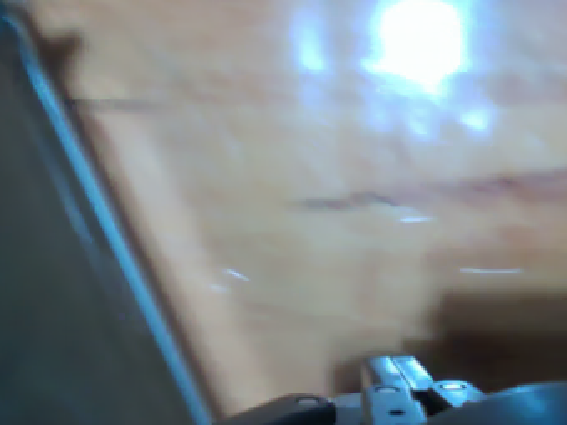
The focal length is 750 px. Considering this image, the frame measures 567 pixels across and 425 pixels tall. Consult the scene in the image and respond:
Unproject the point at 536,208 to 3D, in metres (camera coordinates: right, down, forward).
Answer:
(0.136, -0.002, 0.413)

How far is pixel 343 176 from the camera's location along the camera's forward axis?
1.411 ft

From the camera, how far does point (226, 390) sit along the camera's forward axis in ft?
1.491

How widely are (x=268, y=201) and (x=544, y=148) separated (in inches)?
6.06

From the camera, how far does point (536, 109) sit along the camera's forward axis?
16.09 inches

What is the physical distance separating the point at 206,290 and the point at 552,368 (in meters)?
0.199

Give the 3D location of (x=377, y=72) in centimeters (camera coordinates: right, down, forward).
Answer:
(5.2, -7.8, 42.2)

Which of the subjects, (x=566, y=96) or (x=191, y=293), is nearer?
(x=566, y=96)

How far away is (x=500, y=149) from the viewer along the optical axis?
414mm

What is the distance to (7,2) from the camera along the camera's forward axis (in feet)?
1.185

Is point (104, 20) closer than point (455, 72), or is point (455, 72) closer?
point (455, 72)

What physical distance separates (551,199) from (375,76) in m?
0.116

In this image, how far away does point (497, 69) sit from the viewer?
16.16 inches

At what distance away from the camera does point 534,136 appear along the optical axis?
0.410 metres

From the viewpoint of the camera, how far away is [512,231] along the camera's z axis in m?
0.416

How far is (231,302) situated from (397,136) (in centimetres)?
13.7

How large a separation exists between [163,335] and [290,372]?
79 mm

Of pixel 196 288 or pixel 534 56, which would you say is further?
pixel 196 288

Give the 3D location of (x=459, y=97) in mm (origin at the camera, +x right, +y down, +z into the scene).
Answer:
(96, -63, 415)

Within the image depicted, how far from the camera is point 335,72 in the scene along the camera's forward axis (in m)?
0.426

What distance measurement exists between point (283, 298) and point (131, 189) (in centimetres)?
11.3
